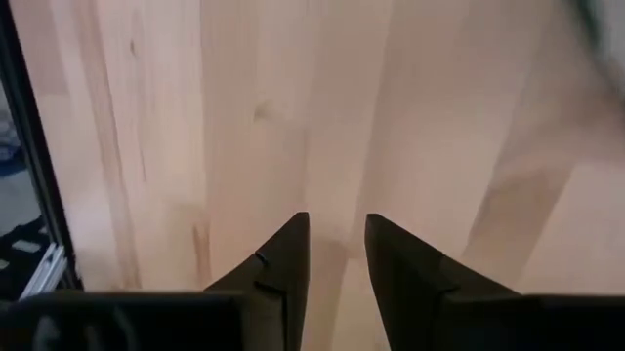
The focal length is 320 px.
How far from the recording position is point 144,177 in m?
0.311

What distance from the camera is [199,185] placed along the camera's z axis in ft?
0.979

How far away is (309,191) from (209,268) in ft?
0.498

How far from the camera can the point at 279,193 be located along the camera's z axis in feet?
0.921

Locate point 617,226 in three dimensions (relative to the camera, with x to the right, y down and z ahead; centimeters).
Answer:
(21.9, 3.7, 22.4)

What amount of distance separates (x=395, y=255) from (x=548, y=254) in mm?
238

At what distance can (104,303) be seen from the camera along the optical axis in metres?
0.034

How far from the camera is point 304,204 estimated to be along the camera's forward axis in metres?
0.279

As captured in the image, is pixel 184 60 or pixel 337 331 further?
pixel 337 331

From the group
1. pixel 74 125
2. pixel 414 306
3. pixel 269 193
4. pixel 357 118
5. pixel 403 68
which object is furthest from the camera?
pixel 74 125

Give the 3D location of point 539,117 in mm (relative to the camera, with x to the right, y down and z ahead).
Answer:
(153, -39, 210)

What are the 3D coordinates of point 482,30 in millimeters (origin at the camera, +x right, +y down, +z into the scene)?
(109, -92, 199)

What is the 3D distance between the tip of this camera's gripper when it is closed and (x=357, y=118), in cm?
14.6

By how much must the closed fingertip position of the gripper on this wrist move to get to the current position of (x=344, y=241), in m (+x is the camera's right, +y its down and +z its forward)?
(0.019, 0.041, 0.175)

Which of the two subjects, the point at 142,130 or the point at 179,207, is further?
the point at 179,207

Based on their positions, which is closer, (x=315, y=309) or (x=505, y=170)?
(x=505, y=170)

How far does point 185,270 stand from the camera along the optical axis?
34.8 centimetres

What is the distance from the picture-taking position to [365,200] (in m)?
0.263

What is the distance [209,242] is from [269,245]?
10.46 inches

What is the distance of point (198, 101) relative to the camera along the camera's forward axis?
26.5cm

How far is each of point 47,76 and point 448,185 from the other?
0.370 meters

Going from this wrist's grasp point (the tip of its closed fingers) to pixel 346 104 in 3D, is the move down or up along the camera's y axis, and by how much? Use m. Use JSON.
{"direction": "up", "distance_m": 0.071}

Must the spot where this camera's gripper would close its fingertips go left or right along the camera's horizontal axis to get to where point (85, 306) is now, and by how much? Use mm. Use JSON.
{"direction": "left", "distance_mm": 35}

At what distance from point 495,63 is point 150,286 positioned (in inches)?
16.04

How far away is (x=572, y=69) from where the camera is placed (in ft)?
0.642

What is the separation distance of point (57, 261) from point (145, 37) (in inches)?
11.85

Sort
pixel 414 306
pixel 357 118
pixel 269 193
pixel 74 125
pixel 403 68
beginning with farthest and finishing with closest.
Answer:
pixel 74 125, pixel 269 193, pixel 357 118, pixel 403 68, pixel 414 306
